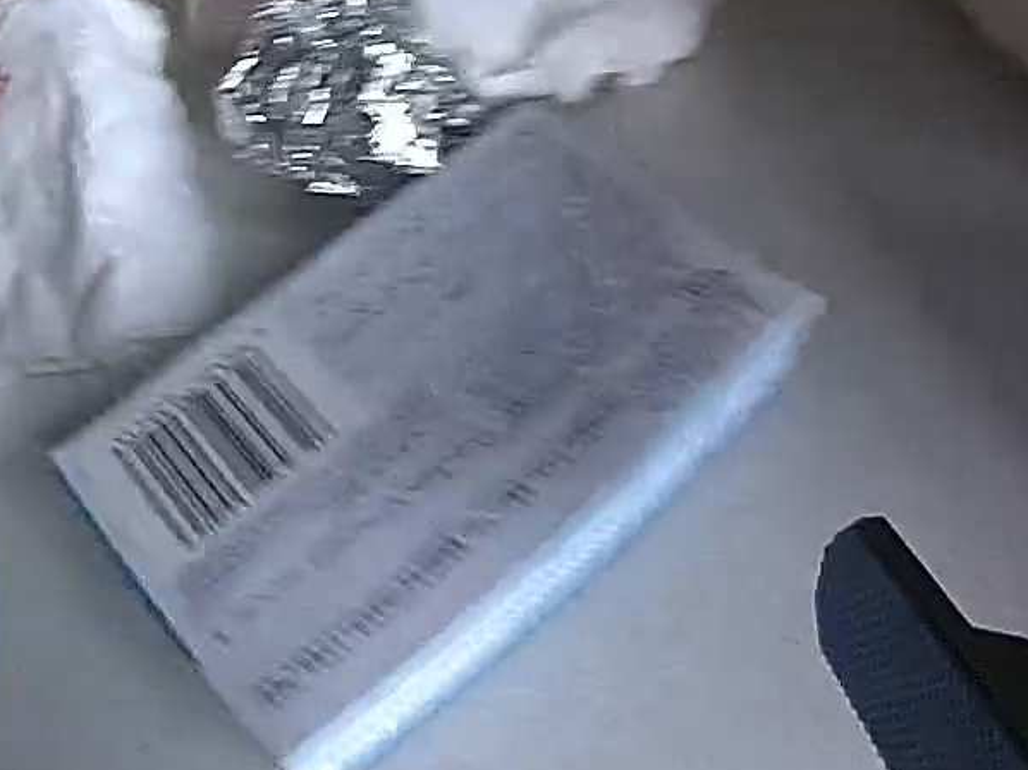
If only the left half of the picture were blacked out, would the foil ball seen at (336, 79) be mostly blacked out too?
yes
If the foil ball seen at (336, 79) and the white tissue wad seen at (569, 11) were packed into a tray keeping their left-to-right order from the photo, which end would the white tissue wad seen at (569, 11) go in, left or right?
right
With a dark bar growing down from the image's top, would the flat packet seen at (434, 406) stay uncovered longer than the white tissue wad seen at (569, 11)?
yes
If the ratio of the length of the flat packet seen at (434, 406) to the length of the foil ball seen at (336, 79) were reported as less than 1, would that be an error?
yes
